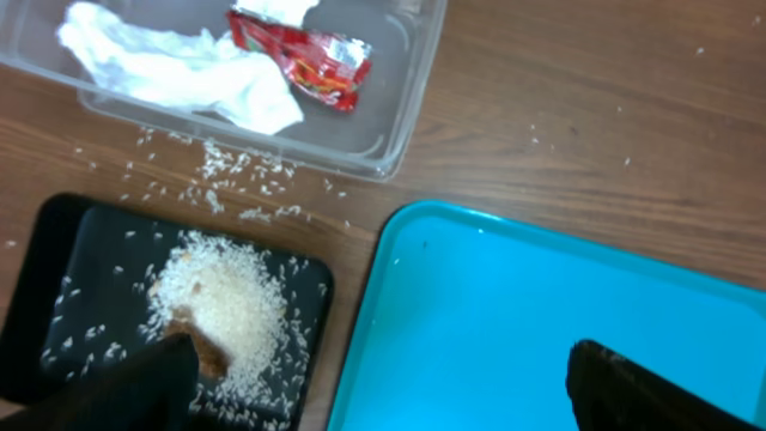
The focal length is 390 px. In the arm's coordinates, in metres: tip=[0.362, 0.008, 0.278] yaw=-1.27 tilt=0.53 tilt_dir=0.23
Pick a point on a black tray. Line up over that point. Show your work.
Black tray: pixel (80, 246)
Going straight down, the gripper lands at: (372, 272)
Error right in the image ≈ -0.279 m
Error up in the image ≈ 0.023 m
Image right, in the arm's axes = (cos(yaw), sin(yaw)) = (cos(-1.27), sin(-1.27)) = (0.296, -0.955)
Image up, in the arm's axes = (-sin(yaw), cos(yaw)) = (0.955, 0.296)
Move = error right × image right + error up × image up = -0.279 × (0.296, -0.955) + 0.023 × (0.955, 0.296) = (-0.061, 0.273) m
New position = tip + move = (0.362, 0.008) + (-0.061, 0.273) = (0.301, 0.281) m
Length of the move = √((-0.061)² + 0.273²) = 0.280 m
Lined up before moving (within 0.02 m)? 0.280 ≥ 0.02, so no
